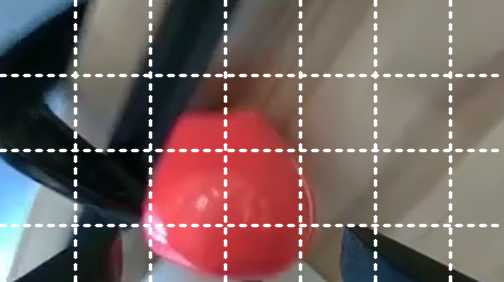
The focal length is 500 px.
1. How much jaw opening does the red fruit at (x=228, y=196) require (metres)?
0.055
